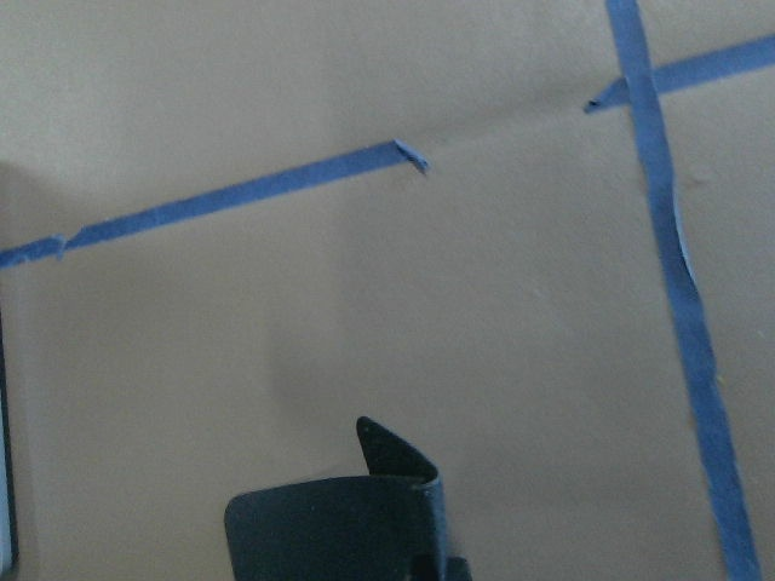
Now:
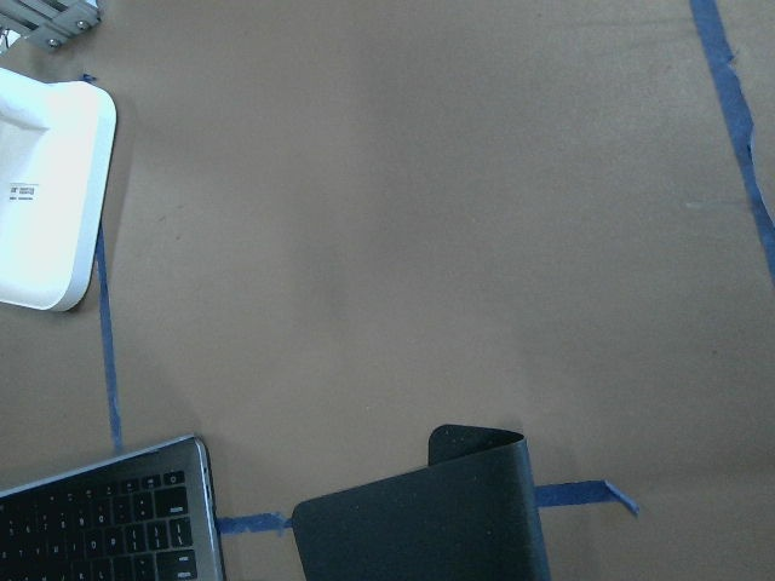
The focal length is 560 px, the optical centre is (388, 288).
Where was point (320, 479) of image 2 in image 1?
[107, 193]
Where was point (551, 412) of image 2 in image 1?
[351, 80]
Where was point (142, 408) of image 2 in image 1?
out of view
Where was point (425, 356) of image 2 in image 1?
[226, 40]
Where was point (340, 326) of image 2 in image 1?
[140, 21]
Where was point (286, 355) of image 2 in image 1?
[81, 63]
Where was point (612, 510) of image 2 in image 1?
[404, 176]
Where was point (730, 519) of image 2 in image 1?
[524, 167]
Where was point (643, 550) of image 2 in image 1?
[433, 214]
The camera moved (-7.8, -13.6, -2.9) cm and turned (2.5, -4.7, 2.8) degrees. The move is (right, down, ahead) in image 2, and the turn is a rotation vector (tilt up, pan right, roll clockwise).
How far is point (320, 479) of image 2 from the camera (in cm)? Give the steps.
Match in image 1: (107, 193)
Lens distortion: small
Without the rotation = (107, 193) rotated by (-2.5, 4.7, -2.8) degrees = (160, 233)
Shift in y = 233 − 479 = -246 px
Pixels from centre = 233 − 288 = -55 px
Depth = (focal length × move down − pixels from centre × move ahead) / shift = (560 × (-13.6) − (-55) × (-2.9)) / (-246) = (-7616 − 159.5) / (-246) = -7775.5 / (-246) = 31.6 cm
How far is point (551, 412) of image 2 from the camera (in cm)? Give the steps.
Match in image 1: (351, 80)
Lens distortion: small
Without the rotation = (351, 80) rotated by (-2.5, 4.7, -2.8) degrees = (388, 109)
Shift in y = 109 − 412 = -303 px
Pixels from centre = 109 − 288 = -179 px
Depth = (focal length × move down − pixels from centre × move ahead) / shift = (560 × (-13.6) − (-179) × (-2.9)) / (-303) = (-7616 − 519.1) / (-303) = -8135.1 / (-303) = 26.8 cm
